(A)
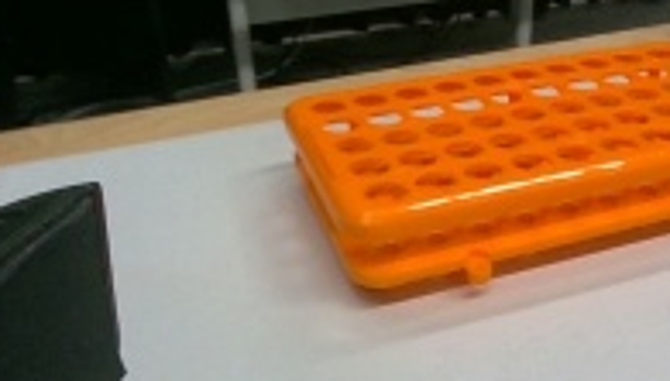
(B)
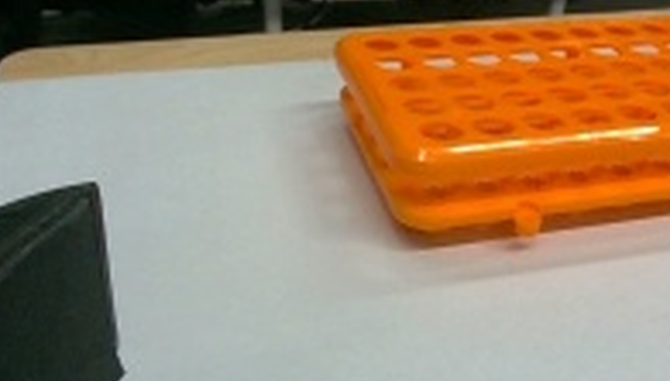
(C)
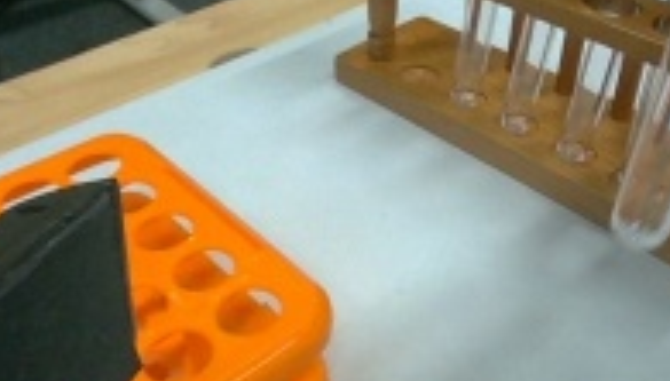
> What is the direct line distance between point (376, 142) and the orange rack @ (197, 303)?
About 159 millimeters
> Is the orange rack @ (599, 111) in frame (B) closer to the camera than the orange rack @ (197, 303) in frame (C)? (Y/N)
N
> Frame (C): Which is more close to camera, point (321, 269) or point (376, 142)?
Point (321, 269)
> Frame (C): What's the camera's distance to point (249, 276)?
About 219 millimeters
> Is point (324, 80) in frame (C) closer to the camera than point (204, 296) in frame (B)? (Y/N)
N
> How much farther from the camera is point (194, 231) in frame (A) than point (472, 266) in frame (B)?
80 millimeters
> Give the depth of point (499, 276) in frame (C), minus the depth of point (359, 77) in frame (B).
-59 millimeters
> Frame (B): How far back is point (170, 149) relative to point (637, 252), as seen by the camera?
About 70 millimeters
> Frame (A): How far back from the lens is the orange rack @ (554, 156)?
About 326 millimeters
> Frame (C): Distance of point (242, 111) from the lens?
About 374 millimeters
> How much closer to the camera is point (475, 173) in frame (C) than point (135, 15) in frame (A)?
1380 millimeters
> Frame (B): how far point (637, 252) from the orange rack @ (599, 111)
About 63 millimeters
